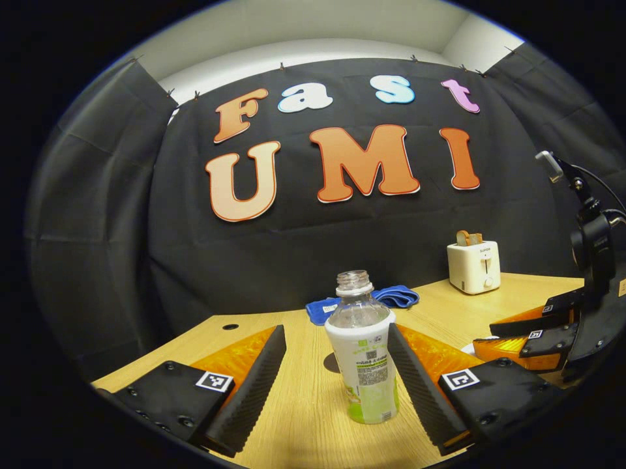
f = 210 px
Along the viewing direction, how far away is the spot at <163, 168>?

It's 77.0 cm away.

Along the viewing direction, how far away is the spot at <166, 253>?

It's 69.9 cm away.

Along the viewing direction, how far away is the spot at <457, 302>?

It's 43.3 cm away.

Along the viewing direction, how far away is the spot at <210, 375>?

It's 6.7 cm away.

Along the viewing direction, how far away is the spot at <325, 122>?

It's 68.1 cm away.

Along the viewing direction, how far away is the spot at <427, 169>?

It's 61.3 cm away.

